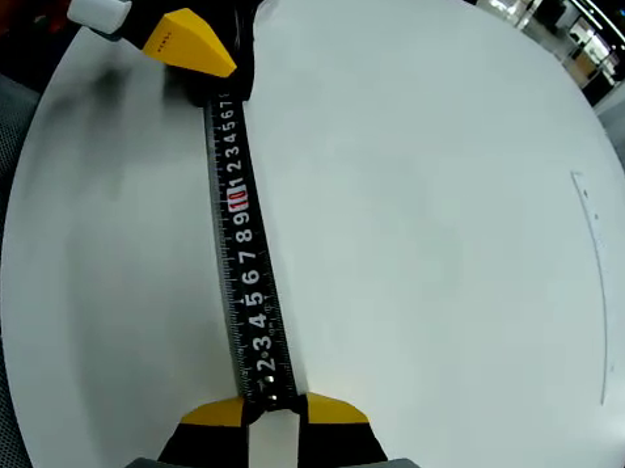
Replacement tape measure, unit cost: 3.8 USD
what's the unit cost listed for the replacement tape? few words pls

3.8 USD

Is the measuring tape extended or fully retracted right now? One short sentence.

The tape is extended.

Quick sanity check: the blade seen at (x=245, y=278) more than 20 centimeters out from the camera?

No

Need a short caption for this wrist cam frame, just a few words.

Gripper pulling out a tape measure

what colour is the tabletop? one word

White

